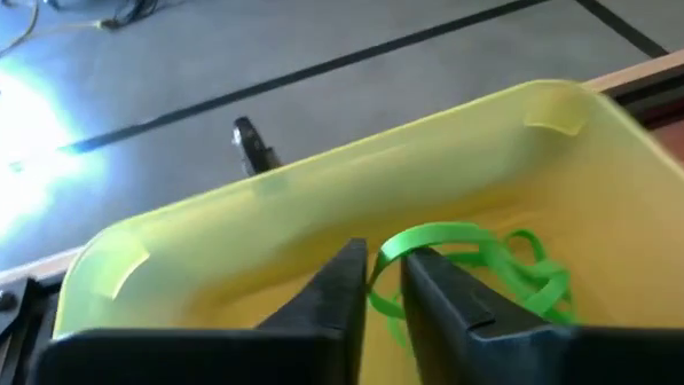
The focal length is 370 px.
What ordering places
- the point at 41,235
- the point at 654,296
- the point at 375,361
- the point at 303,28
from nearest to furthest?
the point at 654,296, the point at 375,361, the point at 41,235, the point at 303,28

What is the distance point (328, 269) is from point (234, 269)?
0.092 m

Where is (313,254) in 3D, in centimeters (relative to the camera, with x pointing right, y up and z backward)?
(-1.3, -2.8, -16.6)

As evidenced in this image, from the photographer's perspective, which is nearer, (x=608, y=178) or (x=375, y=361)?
(x=608, y=178)

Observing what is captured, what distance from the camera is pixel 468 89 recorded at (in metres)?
1.413

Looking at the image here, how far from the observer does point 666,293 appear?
0.378ft

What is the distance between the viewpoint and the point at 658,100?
0.577 feet

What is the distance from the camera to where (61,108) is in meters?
1.886

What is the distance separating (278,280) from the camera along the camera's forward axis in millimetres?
171

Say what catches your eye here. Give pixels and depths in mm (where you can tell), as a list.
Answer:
- yellow basket (327, 201): 142 mm
- green rubber band (442, 236)

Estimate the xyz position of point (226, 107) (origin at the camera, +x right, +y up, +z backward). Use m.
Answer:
(-0.507, 0.375, -1.640)

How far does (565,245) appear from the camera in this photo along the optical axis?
0.149 metres

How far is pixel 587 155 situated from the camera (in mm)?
127

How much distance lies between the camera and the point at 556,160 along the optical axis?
137mm

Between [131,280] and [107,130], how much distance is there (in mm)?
1894

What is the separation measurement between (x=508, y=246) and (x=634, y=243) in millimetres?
45

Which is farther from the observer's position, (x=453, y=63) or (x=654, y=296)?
(x=453, y=63)

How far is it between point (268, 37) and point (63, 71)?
47.32 inches
